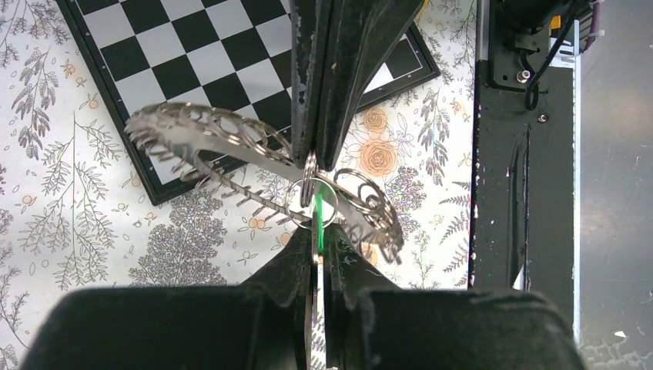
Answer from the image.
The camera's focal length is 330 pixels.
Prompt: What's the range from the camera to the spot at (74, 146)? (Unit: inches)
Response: Roughly 12.5 in.

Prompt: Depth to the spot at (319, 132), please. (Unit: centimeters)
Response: Maybe 9.4 cm.

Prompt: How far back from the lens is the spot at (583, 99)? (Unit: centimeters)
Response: Roughly 39.2 cm from the viewpoint.

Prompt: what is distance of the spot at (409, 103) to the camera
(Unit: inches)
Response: Maybe 14.4 in.

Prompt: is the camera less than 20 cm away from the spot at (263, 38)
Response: No.

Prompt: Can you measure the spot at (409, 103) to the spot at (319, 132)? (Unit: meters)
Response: Close to 0.298 m.

